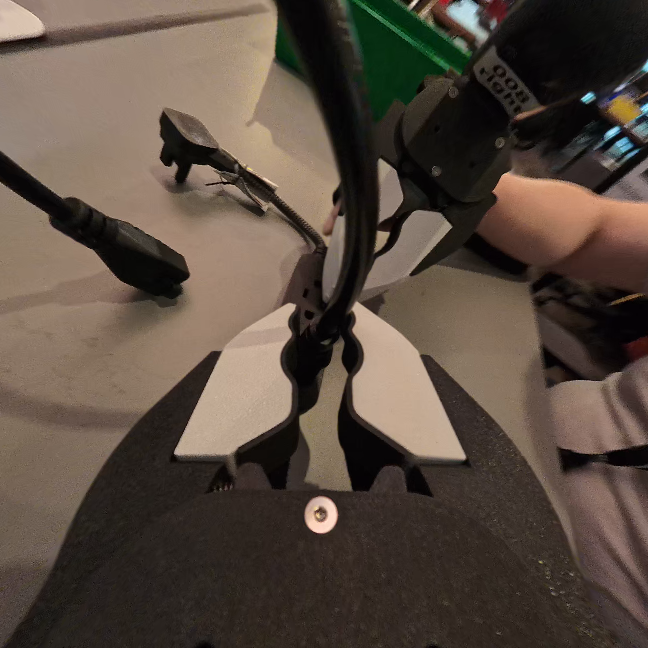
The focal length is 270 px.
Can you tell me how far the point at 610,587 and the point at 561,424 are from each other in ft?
0.519

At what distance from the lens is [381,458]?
67mm

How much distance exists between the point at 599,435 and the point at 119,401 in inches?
18.58

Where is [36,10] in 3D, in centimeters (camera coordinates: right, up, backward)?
(-28.1, 30.6, -26.5)

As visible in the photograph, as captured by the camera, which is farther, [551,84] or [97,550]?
[551,84]

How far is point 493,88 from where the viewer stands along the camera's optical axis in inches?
5.69

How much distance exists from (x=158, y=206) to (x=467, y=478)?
25.1 cm

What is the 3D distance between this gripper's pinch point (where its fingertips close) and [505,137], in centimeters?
15.3

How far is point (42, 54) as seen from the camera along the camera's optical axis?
0.239 metres

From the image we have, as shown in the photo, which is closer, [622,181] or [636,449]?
[636,449]

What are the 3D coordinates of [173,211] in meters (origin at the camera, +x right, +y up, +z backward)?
(-0.117, 0.088, -0.212)

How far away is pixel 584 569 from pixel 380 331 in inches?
16.00

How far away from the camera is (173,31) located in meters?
0.343

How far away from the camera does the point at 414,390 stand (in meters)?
0.080

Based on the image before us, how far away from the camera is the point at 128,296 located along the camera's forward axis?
0.168 m

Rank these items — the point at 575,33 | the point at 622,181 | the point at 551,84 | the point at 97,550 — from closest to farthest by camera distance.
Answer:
the point at 97,550, the point at 575,33, the point at 551,84, the point at 622,181

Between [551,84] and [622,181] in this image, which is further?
[622,181]

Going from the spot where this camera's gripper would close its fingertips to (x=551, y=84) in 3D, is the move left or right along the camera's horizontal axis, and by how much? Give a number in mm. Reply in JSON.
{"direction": "right", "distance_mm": 97}

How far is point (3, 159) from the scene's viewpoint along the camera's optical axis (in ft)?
0.302

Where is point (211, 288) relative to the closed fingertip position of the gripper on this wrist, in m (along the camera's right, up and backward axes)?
(-0.079, 0.017, -0.049)

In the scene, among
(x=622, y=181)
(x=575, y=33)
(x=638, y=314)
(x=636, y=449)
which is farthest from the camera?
(x=638, y=314)

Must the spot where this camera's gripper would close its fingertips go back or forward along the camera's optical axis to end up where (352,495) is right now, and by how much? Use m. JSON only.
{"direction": "back", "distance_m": 0.092}

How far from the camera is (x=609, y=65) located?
9.2 centimetres

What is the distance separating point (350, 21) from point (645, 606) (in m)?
0.720

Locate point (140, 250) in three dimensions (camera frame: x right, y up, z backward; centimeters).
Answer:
(-9.6, 3.8, -14.2)

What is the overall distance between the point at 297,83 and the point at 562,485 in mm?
577

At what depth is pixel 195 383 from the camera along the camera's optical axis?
81 millimetres
